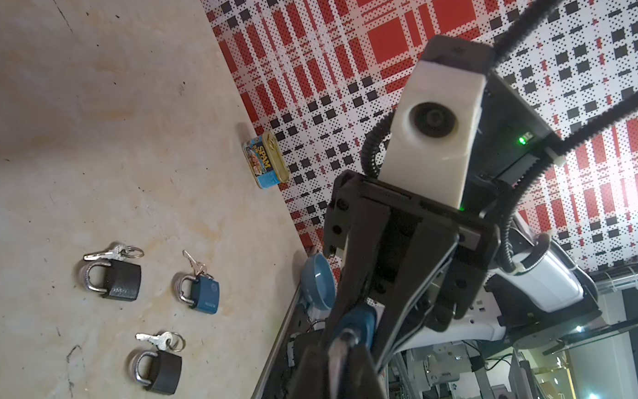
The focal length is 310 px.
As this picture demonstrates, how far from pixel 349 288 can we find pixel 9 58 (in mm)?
338

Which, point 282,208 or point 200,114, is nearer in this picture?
point 200,114

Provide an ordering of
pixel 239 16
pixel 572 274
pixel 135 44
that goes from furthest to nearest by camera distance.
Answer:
pixel 239 16 → pixel 135 44 → pixel 572 274

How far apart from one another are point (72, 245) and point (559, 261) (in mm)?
488

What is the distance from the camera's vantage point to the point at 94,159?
0.319 meters

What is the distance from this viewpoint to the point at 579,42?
0.580 meters

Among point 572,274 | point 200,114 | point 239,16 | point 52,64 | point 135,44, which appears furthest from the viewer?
point 239,16

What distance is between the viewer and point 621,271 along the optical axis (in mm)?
694

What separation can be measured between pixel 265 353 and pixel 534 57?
726mm

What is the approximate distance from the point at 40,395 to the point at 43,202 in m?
0.134

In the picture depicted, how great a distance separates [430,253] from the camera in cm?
15.5

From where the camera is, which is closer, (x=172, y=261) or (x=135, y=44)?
(x=172, y=261)

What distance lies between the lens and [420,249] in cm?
15.7

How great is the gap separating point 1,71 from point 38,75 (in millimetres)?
28

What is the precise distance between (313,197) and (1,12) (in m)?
0.591

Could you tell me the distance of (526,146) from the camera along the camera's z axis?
0.206m

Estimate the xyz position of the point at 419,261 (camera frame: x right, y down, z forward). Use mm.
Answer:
(51, 29, 153)

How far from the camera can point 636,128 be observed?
0.607 meters

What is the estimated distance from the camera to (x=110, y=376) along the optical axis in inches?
10.87

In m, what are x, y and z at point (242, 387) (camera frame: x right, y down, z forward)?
(-0.098, 0.228, 0.420)

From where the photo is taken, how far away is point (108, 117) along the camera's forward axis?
0.348 m

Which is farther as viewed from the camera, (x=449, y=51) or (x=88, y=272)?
(x=88, y=272)

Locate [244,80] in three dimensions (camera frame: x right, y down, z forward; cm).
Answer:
(-17.3, -26.2, 72.7)
